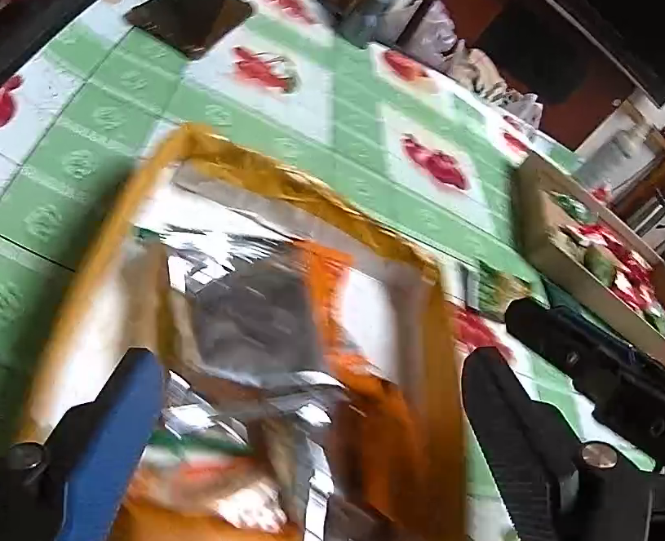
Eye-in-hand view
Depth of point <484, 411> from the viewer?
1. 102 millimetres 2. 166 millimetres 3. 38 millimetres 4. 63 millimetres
1
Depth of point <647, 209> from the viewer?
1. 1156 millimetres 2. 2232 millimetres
2
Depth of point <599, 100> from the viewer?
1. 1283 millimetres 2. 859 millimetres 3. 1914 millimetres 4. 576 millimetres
3
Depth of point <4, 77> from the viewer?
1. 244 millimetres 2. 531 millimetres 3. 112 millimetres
1
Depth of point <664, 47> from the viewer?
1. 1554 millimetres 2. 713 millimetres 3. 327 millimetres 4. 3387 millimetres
1
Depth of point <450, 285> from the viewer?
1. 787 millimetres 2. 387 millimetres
2
